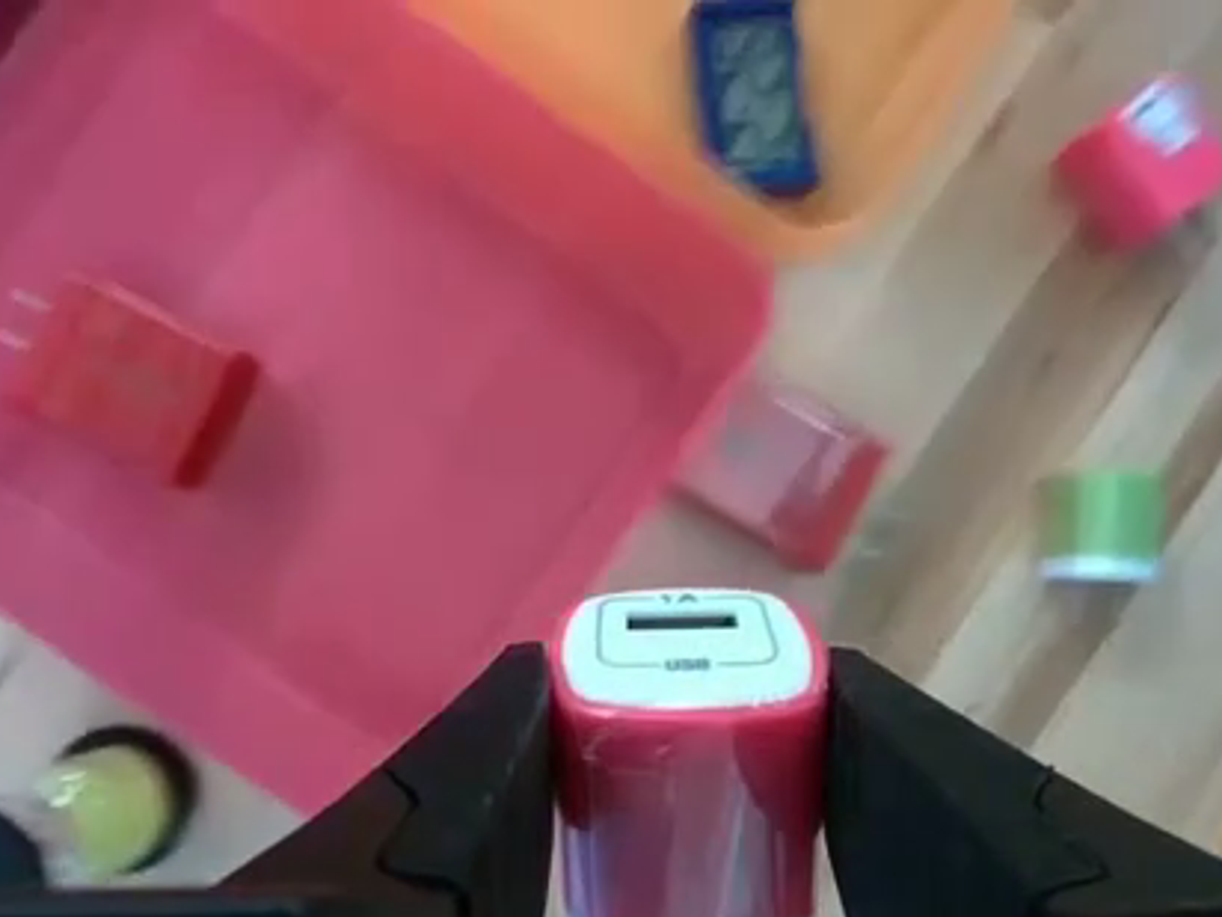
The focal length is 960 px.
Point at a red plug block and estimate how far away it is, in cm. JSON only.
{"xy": [1149, 164], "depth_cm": 29.2}
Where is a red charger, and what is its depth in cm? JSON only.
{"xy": [686, 666], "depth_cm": 9.9}
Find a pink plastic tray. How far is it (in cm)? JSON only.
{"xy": [496, 313], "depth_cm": 31.3}
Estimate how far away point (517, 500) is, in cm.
31.3
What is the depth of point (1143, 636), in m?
0.324
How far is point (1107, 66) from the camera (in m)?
0.325
